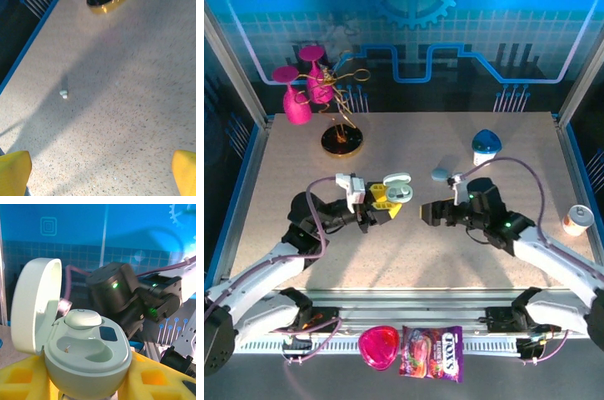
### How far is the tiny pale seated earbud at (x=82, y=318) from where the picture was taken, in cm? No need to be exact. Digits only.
9

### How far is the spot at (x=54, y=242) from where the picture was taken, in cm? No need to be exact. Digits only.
71

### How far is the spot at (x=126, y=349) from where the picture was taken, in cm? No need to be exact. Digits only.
8

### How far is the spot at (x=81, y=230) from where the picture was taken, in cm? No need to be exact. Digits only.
68

